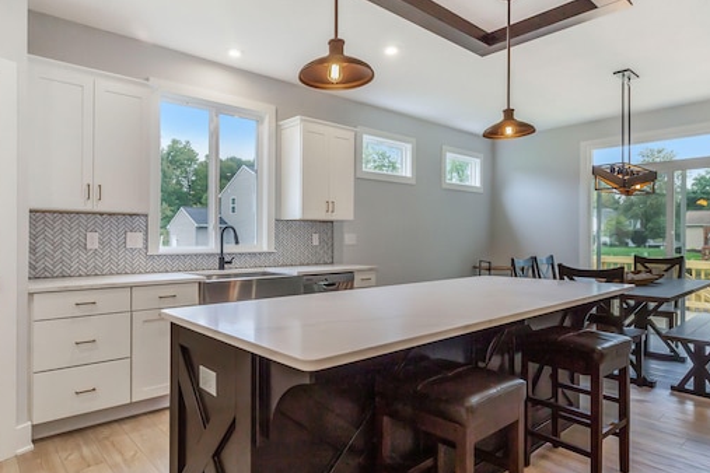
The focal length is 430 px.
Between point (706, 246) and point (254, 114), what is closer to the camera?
point (254, 114)

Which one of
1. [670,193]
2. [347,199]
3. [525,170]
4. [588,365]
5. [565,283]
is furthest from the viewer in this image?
[525,170]

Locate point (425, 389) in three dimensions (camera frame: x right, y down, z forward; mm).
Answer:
(232, 516, 1442)

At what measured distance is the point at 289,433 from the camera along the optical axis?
1401 mm

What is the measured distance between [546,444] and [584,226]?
13.2 ft

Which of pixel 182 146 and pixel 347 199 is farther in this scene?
pixel 347 199

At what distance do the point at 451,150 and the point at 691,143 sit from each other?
2.70 m

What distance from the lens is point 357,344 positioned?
116 cm

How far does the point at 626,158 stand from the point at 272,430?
598 centimetres

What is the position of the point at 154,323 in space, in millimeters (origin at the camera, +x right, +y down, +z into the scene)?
(-1380, 603, 2836)

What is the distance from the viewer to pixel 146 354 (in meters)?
2.80

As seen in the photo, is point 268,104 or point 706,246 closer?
point 268,104

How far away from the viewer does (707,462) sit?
2400 mm

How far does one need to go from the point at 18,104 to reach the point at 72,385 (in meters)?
1.68

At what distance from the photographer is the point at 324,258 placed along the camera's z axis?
4627 mm

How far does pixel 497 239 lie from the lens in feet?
22.3

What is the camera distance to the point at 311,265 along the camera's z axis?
14.6 ft

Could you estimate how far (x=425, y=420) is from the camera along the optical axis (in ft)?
4.63

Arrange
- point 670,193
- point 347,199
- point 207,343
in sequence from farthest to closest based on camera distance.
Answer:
point 670,193
point 347,199
point 207,343

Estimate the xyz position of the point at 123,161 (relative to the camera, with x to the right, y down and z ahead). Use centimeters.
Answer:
(-170, -55, 304)

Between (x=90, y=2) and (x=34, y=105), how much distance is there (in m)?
0.78

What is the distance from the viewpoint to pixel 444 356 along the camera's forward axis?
189cm

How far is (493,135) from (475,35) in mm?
957
